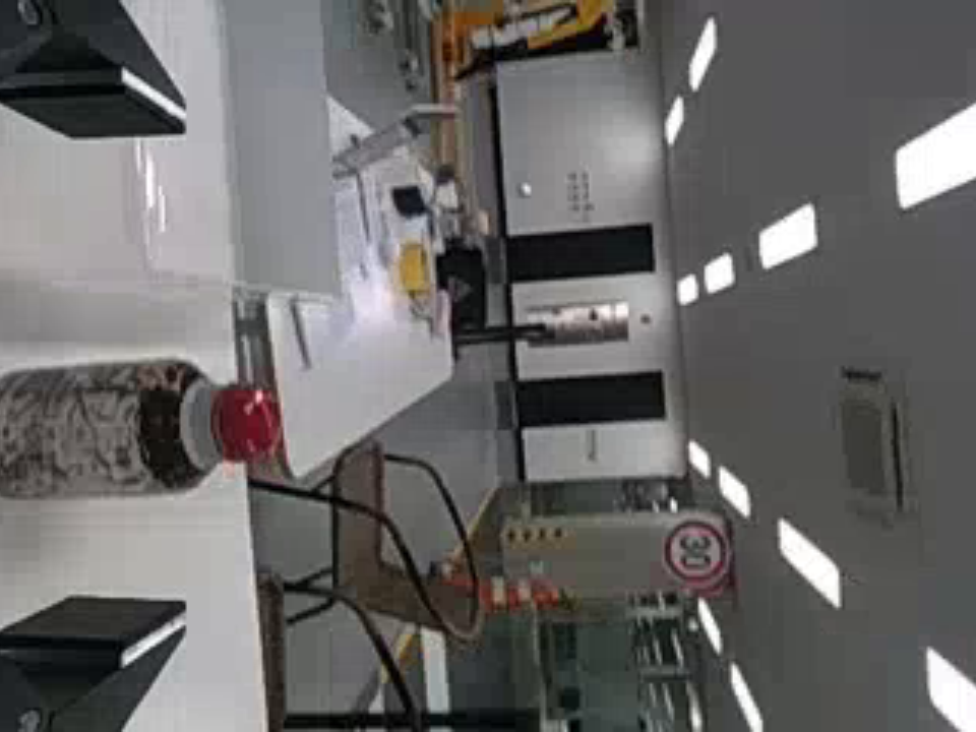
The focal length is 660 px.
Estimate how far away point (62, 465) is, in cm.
29.8
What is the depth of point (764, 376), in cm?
576.0
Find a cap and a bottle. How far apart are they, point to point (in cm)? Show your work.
Cap: pixel (245, 410), depth ≈ 31.1 cm
Bottle: pixel (111, 428), depth ≈ 29.4 cm
Offset in the image plane ≈ 5.5 cm
Depth offset = 31.1 − 29.4 = 1.7 cm
Straight-line distance = √(offset in the image plane² + depth offset²) = √(5.5² + 1.7²) = 5.8 cm
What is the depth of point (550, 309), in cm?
950.6
